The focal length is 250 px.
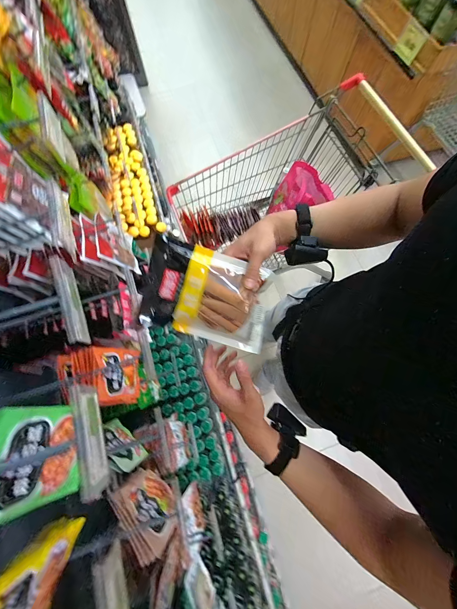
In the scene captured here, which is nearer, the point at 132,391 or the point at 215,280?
the point at 215,280

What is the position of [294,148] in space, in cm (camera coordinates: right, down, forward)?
(27.4, -65.0, 101.1)

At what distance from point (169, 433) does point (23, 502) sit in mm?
458

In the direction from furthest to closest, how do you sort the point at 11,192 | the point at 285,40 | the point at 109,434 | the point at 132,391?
1. the point at 285,40
2. the point at 132,391
3. the point at 109,434
4. the point at 11,192

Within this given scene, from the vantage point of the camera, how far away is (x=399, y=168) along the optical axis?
4.520 feet

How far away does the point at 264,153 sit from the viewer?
979mm

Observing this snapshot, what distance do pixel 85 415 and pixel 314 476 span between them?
1.096 ft

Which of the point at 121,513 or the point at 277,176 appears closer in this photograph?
the point at 121,513

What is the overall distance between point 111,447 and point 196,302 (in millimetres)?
375

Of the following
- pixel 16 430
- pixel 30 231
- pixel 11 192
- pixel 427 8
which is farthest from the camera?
pixel 427 8

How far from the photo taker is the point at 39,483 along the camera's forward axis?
0.330 metres

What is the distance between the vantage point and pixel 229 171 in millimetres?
982

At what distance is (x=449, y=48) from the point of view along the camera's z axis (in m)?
1.036

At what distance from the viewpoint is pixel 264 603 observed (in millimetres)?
814

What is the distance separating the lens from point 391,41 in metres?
1.202

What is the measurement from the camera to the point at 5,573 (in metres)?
0.266

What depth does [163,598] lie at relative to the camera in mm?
454

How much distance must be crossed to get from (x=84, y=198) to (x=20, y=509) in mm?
662

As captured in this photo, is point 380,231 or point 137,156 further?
point 137,156

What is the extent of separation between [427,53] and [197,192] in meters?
1.214

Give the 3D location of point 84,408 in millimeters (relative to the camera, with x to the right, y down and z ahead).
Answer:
(-146, 105, 259)

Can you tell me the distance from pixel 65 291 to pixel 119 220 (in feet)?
3.282

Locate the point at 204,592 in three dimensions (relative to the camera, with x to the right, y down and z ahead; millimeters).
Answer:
(-64, 767, 699)
